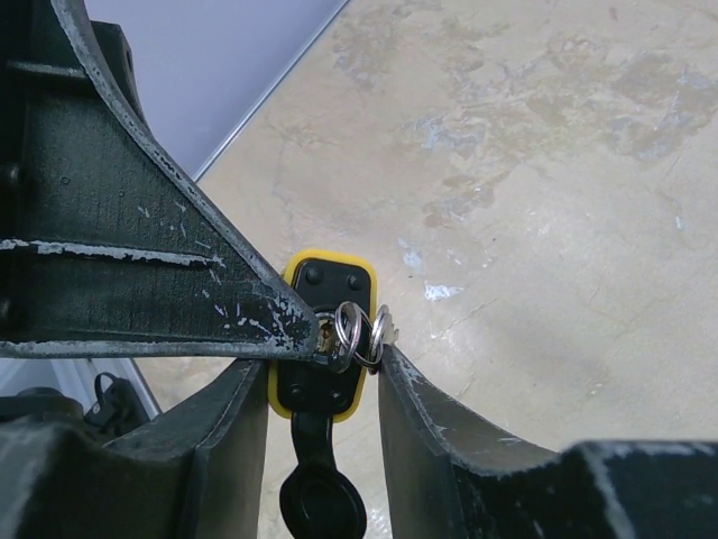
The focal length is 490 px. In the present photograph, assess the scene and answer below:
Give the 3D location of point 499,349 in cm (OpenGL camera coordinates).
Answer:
(9.5, -5.5, -33.6)

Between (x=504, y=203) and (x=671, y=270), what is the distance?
0.118 m

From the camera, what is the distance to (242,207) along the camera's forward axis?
0.510m

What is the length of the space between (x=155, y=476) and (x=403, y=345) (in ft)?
1.077

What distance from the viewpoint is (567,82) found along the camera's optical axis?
1.297ft

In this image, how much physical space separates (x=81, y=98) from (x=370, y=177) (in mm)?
349

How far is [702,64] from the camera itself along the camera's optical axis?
353mm

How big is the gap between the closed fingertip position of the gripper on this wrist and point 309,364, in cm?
1.4

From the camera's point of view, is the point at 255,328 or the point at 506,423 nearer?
the point at 255,328

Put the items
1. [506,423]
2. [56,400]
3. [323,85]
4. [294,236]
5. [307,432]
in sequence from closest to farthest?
[307,432], [506,423], [56,400], [294,236], [323,85]

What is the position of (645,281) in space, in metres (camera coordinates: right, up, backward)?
(0.179, -0.008, -0.314)

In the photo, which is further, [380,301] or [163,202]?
[380,301]

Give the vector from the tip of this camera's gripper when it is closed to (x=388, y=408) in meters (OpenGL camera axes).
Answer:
(0.017, -0.006, 0.028)

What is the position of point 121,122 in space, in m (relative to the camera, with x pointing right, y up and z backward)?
(-0.054, 0.033, -0.107)

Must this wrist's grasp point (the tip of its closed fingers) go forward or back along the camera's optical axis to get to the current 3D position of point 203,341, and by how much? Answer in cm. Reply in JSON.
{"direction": "back", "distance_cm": 2.9}

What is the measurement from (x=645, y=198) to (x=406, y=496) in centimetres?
31.5

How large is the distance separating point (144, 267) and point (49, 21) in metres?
0.058

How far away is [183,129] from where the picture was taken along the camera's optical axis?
58.7 cm

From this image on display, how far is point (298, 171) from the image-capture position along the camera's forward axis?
492 millimetres

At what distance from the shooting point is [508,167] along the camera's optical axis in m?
0.388

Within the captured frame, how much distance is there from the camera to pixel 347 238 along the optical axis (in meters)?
0.432

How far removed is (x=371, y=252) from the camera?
41.4 cm

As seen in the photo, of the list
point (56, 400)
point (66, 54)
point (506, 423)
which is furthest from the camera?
point (56, 400)

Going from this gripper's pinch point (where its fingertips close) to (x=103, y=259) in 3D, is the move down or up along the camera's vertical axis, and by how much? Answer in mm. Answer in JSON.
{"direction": "up", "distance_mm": 30}

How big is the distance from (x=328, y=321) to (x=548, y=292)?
0.799 feet

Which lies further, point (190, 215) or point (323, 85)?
point (323, 85)

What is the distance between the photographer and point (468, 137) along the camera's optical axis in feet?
1.368
